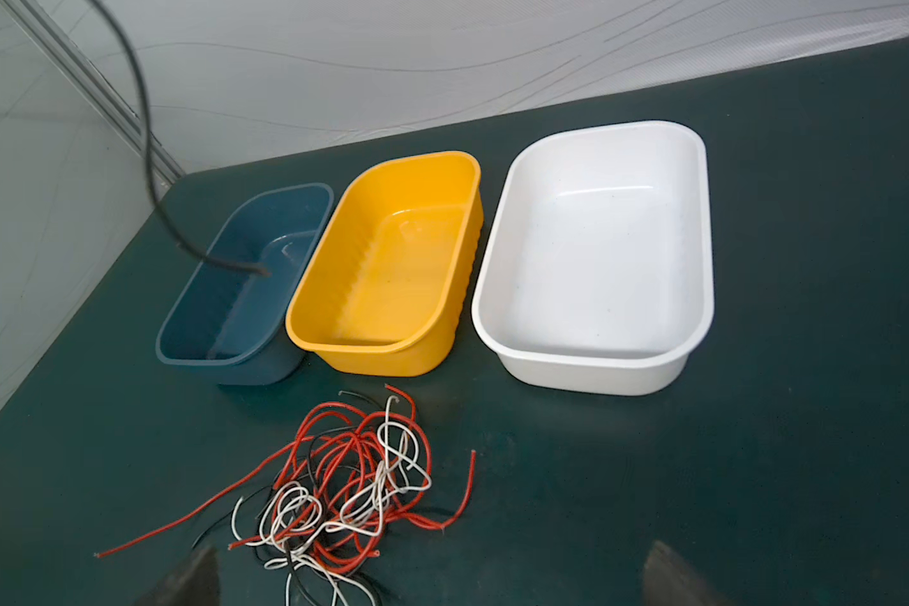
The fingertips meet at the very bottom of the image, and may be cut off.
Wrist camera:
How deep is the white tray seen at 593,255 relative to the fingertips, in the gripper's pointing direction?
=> Something like 32.9 centimeters.
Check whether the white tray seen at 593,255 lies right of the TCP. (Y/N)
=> Y
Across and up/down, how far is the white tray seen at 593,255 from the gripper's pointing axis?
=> You'd move 15.8 centimeters to the right and 4.1 centimeters down.
